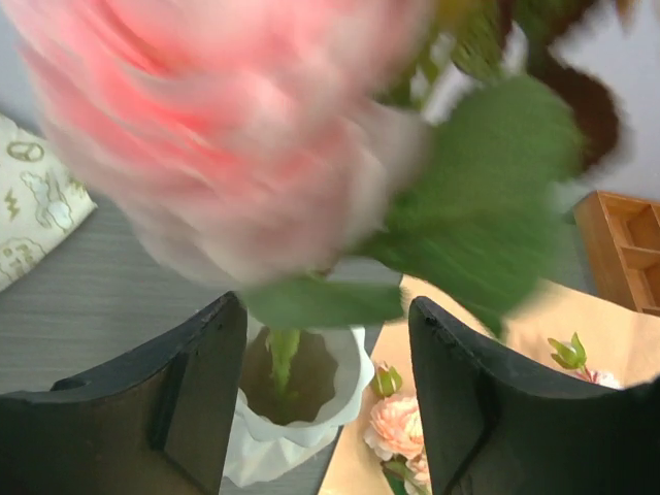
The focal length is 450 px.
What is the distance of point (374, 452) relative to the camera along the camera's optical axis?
407mm

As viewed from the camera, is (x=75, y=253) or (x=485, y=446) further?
(x=75, y=253)

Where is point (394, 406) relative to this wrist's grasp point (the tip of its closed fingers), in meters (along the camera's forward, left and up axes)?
(0.230, -0.057, -0.117)

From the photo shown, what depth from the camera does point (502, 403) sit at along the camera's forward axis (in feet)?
0.22

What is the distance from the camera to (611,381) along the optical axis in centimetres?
43.0

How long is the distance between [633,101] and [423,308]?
48.9cm

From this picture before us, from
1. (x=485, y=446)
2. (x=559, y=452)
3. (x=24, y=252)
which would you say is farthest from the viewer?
(x=24, y=252)

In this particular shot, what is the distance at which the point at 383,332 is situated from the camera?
471mm

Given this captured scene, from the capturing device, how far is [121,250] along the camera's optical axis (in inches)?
17.60

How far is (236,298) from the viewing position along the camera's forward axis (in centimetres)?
13.8

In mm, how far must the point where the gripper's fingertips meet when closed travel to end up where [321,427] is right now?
62

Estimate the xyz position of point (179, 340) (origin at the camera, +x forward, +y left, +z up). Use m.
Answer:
(0.101, 0.034, -0.021)

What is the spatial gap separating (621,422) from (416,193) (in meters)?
0.07

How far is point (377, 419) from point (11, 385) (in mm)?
307

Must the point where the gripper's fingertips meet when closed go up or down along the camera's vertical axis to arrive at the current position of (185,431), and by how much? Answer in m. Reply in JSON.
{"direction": "down", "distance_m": 0.018}

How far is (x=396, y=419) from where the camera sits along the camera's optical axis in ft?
1.22

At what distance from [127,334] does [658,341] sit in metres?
0.56

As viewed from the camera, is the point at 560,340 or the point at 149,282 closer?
the point at 149,282

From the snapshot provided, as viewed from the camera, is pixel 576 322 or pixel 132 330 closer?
pixel 132 330

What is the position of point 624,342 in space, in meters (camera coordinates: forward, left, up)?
(0.499, -0.335, -0.108)

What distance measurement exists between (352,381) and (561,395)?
141 mm

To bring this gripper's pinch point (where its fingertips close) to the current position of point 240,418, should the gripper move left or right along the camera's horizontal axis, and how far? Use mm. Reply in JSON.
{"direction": "left", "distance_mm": 35}

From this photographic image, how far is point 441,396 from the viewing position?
0.339ft

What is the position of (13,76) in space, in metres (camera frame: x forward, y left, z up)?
(0.406, 0.290, 0.156)

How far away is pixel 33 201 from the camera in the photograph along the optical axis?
0.40 meters

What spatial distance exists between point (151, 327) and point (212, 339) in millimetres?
341

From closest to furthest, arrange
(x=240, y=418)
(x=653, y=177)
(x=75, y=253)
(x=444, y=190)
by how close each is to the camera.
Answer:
1. (x=444, y=190)
2. (x=240, y=418)
3. (x=75, y=253)
4. (x=653, y=177)
